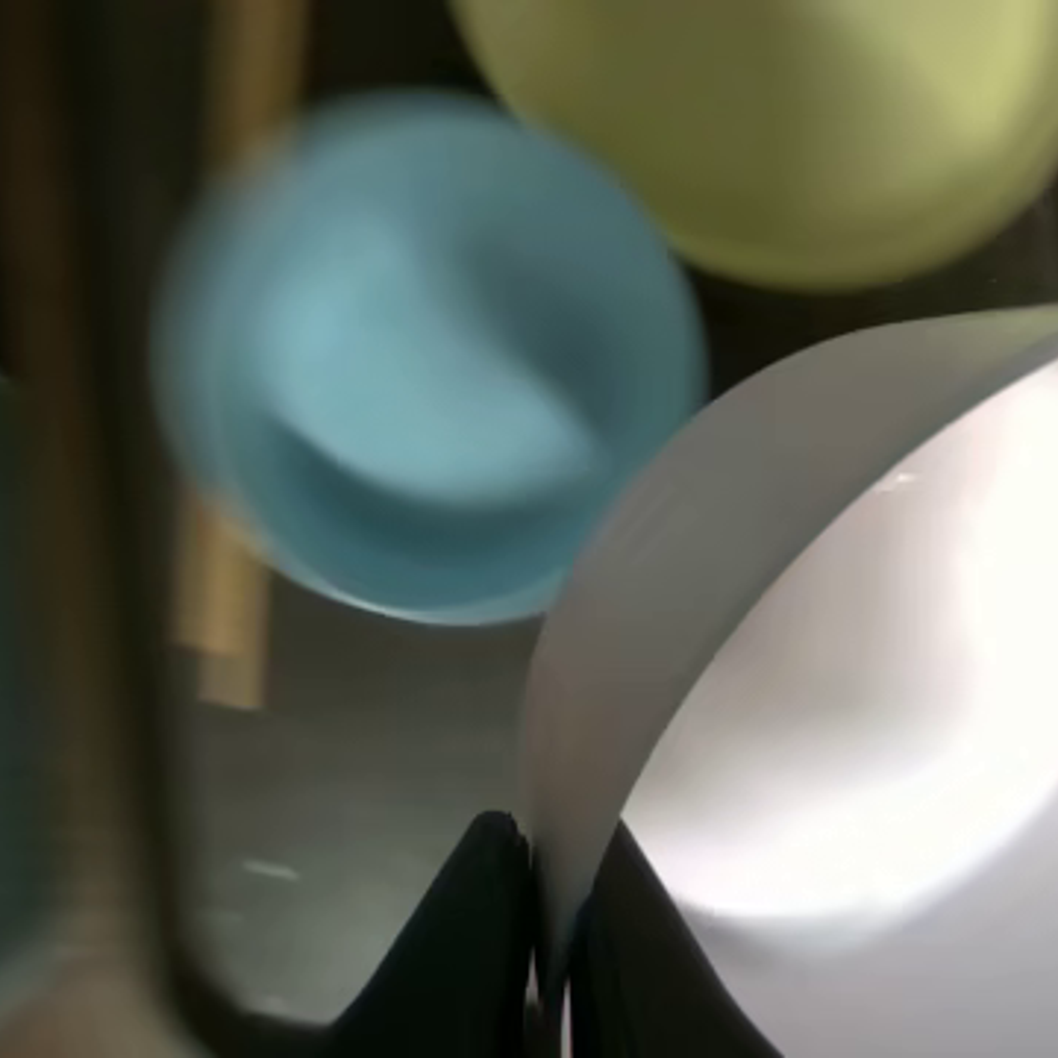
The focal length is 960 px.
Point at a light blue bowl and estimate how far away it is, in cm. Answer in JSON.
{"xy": [430, 354], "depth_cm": 26.5}
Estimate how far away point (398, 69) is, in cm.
26.4
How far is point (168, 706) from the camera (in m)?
0.26
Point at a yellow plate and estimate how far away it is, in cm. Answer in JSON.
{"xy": [836, 133], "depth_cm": 27.6}
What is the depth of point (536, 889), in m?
0.08
